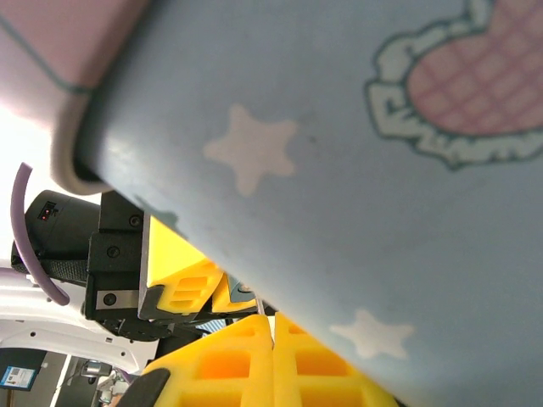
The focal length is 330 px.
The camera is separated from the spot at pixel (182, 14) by 0.048 m.
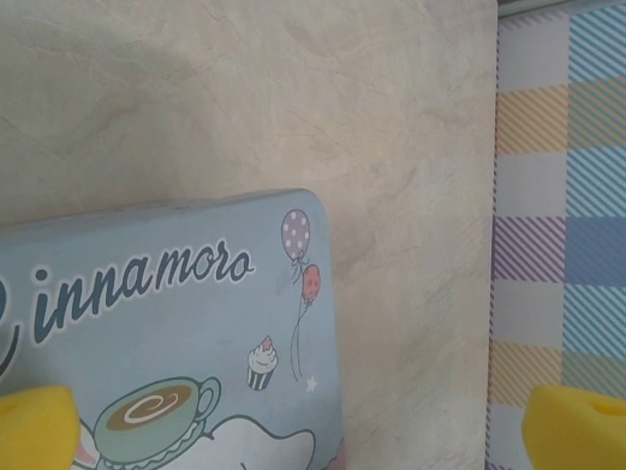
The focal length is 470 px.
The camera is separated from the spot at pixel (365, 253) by 0.353 m.
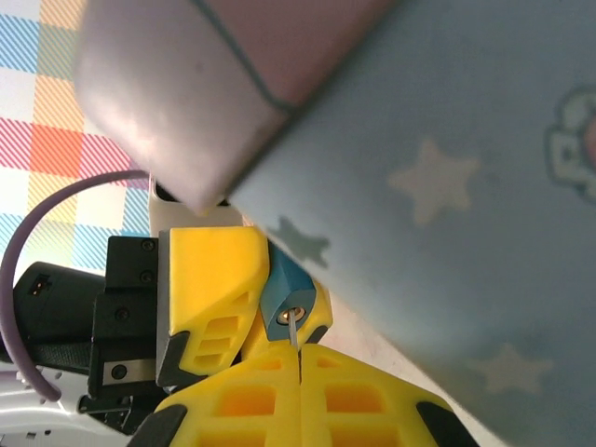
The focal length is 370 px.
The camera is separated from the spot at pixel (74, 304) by 0.207 m.
